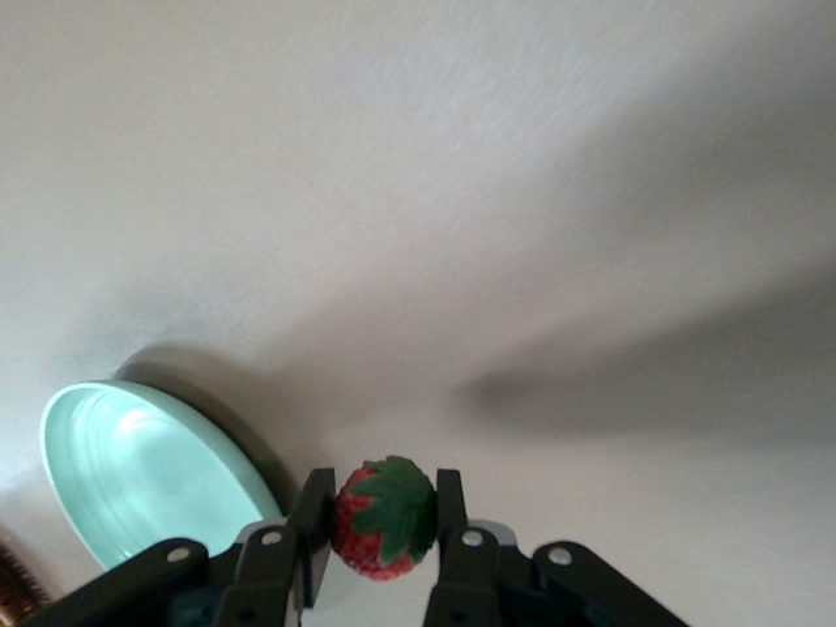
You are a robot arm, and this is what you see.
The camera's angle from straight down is 34°.
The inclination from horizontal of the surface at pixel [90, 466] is 18°.
